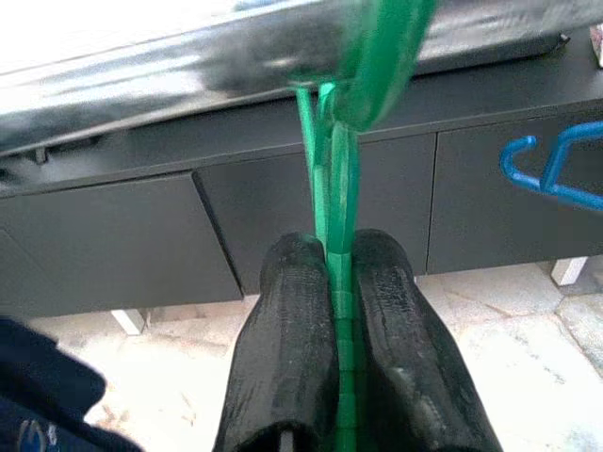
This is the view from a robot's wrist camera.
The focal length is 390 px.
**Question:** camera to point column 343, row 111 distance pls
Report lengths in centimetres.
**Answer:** 7 cm

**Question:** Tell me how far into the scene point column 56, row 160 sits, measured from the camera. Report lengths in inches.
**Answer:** 25 in

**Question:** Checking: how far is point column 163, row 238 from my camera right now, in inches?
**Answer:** 27 in

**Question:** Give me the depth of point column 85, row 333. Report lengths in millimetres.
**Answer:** 1090 mm

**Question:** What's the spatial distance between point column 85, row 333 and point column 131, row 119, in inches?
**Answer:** 48 in

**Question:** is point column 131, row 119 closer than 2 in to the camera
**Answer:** nope

